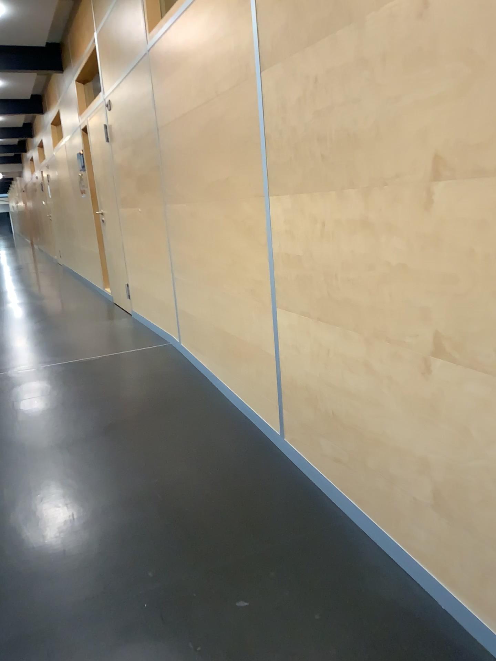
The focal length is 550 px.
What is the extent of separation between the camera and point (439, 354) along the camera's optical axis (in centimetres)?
158

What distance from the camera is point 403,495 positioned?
6.08 feet

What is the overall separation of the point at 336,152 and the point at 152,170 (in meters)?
2.47

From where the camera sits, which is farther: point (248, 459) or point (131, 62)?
point (131, 62)

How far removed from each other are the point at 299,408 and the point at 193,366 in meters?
1.50

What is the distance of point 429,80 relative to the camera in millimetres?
1448

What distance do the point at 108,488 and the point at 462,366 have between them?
1.63 m

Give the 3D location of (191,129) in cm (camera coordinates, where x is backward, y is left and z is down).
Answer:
(-319, 32, -113)

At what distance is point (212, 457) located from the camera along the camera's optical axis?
105 inches

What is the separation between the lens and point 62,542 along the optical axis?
208 cm

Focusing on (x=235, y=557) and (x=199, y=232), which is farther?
(x=199, y=232)

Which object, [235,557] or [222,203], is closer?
[235,557]

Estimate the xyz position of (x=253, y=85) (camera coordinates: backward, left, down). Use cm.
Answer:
(-240, -3, -104)

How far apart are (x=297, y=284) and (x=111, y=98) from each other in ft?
11.4

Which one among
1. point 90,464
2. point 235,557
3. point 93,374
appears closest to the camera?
point 235,557

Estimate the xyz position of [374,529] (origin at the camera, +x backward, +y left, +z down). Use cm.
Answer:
(-204, -47, 77)

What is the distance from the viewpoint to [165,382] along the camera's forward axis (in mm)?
3594

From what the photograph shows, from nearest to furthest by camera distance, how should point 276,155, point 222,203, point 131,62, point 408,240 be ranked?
point 408,240 → point 276,155 → point 222,203 → point 131,62

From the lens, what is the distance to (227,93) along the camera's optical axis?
266cm

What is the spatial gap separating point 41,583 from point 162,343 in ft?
8.81

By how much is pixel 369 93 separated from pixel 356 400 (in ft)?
3.45

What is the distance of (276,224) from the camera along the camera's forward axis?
2406mm

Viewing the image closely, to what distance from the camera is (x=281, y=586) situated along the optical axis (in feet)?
6.00
